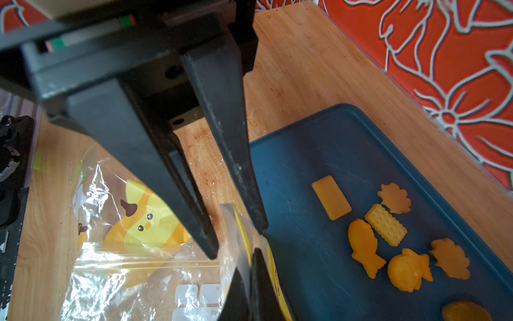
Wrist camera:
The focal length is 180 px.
Is the dark blue tray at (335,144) rightward of where the gripper currently is?
A) No B) Yes
-> B)
